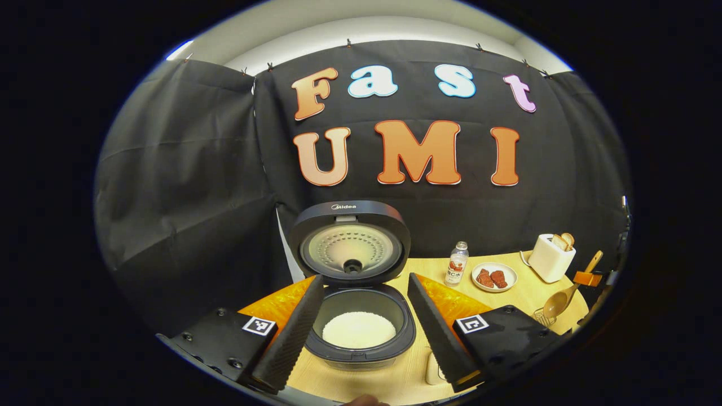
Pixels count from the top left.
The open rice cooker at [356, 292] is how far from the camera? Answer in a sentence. The open rice cooker at [356, 292] is at a depth of 40.3 cm.
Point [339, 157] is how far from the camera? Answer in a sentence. In this image, the depth of point [339, 157] is roughly 86.9 cm.
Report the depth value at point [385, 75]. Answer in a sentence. The camera sees point [385, 75] at a depth of 65.8 cm.
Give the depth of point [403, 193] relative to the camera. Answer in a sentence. Judging by eye, point [403, 193] is 80.5 cm from the camera.
